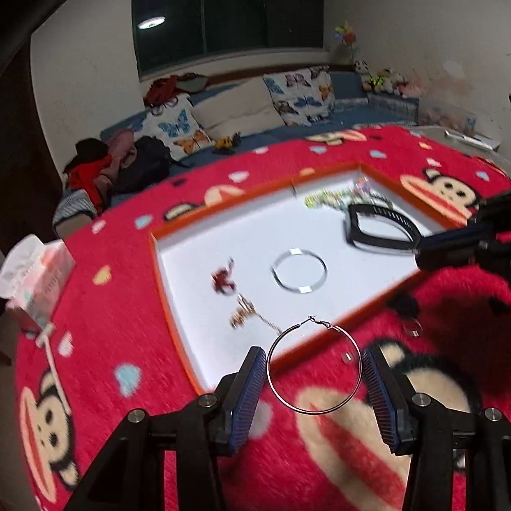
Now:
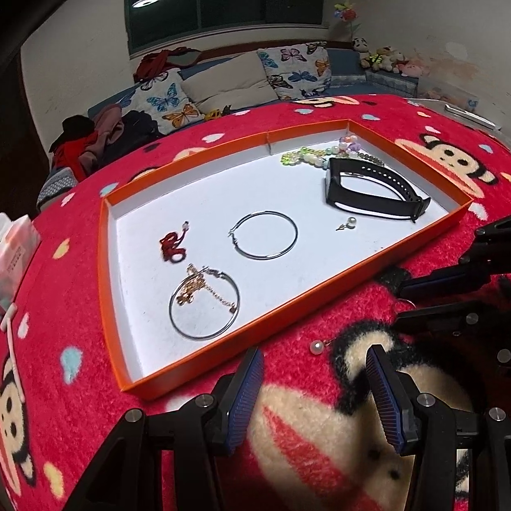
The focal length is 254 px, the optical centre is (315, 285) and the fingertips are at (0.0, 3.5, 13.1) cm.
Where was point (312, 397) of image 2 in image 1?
[345, 394]
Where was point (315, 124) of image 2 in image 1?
[332, 169]
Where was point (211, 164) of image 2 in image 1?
[245, 206]
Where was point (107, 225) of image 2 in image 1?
[156, 257]
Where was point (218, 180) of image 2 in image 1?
[253, 221]
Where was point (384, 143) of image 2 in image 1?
[391, 184]
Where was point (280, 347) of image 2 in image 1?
[319, 358]
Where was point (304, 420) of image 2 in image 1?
[340, 412]
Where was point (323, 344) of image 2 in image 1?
[352, 356]
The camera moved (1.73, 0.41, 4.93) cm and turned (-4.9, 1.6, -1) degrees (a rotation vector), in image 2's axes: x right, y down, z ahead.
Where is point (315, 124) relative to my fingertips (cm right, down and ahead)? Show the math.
In image 1: (332, 169)
Lens distortion: too large to triangulate
Depth by eye ≈ 25.6 cm
Right of the camera ≈ 0.0 cm
Down from the camera ≈ -19.1 cm
Offset = (right, down, depth) - fingertips = (0.0, -19.1, 25.6) - (0.0, 3.5, 13.1) = (0.0, -22.6, 12.5) cm
Would closing now pinch that exact spot? no
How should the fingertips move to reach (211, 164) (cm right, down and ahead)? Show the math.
In image 1: (245, 206)
Lens distortion: too large to triangulate
Depth by eye ≈ 22.1 cm
Right of the camera ≈ -10.6 cm
Down from the camera ≈ -12.4 cm
Offset = (right, down, depth) - fingertips = (-10.6, -12.4, 22.1) - (0.0, 3.5, 13.1) = (-10.6, -15.9, 9.0) cm
Would closing now pinch that exact spot? no
